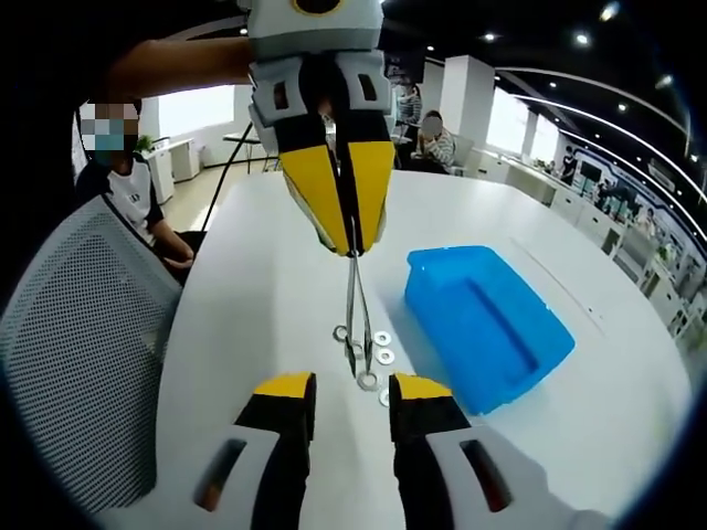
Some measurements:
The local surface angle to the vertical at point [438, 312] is 2°.
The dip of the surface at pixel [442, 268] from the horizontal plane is 83°.
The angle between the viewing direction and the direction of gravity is 53°.
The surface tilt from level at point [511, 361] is 1°.
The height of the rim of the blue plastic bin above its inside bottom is 2.0 inches.
